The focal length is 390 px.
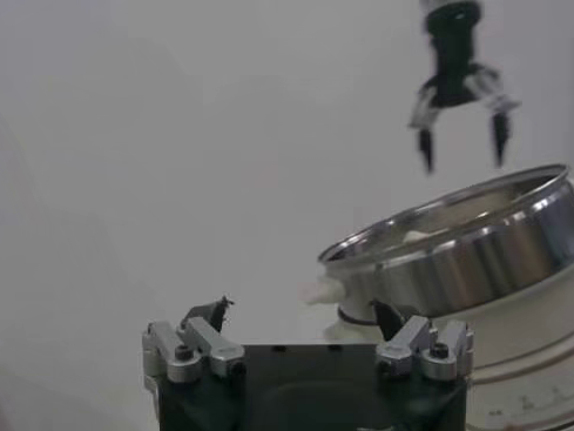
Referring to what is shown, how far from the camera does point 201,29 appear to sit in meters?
0.747

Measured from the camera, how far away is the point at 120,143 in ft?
2.351

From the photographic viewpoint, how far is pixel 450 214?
0.557m

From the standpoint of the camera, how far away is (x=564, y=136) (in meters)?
0.909

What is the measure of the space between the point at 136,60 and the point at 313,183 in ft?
1.355

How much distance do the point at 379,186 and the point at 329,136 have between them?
0.147 meters

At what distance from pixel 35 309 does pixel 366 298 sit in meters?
0.620

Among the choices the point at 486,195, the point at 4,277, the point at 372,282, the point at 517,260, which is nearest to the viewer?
the point at 517,260

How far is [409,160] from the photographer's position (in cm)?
82.4

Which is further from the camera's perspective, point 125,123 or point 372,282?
point 125,123

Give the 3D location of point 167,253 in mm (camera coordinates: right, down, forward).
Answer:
(-227, 71, 728)

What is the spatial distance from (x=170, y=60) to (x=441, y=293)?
25.46 inches

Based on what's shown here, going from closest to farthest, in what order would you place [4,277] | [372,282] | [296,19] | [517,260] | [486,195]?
[517,260]
[372,282]
[486,195]
[4,277]
[296,19]

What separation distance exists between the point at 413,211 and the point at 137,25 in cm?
60.8

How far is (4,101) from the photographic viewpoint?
0.682 m

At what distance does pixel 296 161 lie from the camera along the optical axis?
0.776 metres

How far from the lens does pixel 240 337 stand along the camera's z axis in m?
0.750

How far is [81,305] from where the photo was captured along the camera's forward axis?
701mm

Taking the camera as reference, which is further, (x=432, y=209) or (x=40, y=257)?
(x=40, y=257)

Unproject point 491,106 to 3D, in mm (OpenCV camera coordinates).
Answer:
(222, -119, 422)

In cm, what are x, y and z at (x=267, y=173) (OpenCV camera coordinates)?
(-4.0, -8.3, 76.5)

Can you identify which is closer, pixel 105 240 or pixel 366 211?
pixel 105 240

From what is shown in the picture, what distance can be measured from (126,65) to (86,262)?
376mm
